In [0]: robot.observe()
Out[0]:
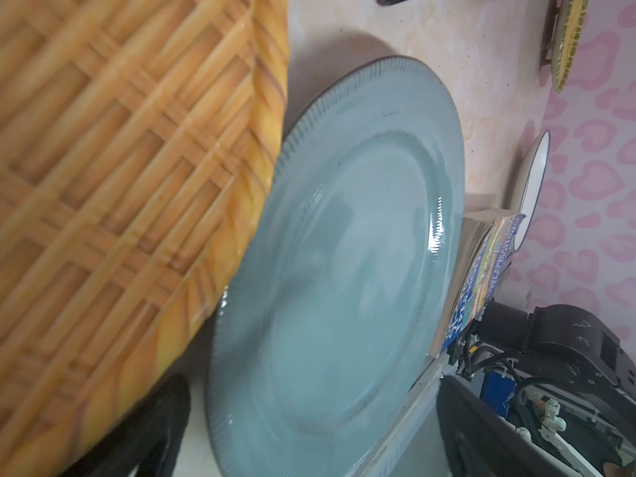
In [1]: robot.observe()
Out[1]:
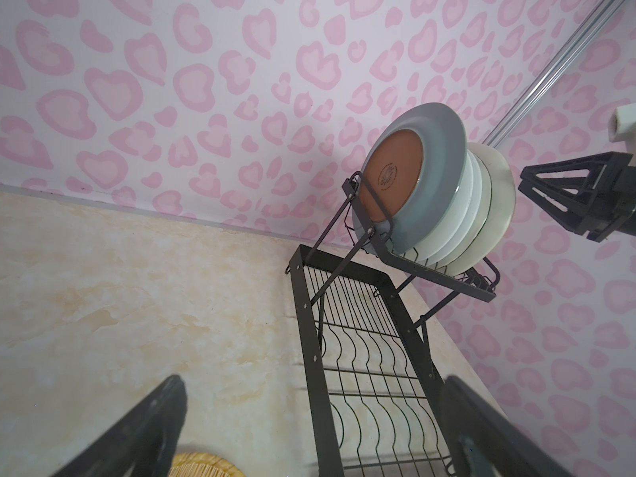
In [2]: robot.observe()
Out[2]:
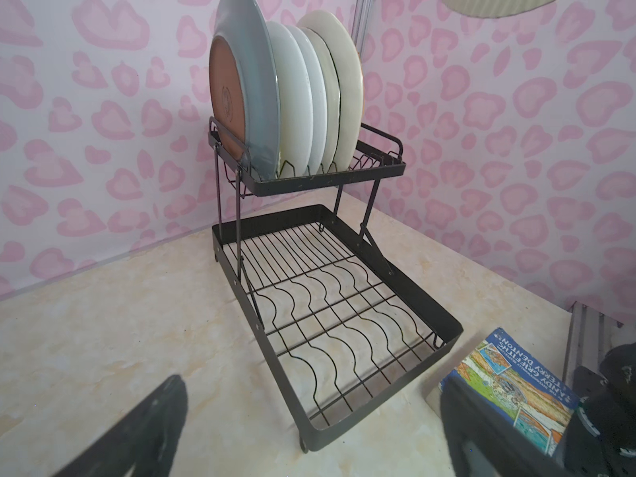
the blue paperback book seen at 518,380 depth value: 411 mm
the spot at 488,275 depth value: 656 mm
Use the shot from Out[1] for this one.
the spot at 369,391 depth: 479 mm
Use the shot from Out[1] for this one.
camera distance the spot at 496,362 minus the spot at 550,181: 398 mm
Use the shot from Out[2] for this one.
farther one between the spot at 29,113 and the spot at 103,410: The spot at 29,113
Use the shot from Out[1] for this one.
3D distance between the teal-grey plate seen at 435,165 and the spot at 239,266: 403 mm
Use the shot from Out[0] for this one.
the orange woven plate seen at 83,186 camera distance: 55 mm
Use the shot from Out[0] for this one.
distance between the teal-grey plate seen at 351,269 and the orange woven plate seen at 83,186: 112 mm
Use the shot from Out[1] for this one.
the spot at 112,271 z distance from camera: 402 mm
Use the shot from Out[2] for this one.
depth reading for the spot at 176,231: 629 mm
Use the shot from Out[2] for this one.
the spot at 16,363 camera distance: 348 mm
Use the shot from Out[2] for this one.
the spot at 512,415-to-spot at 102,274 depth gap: 120 mm
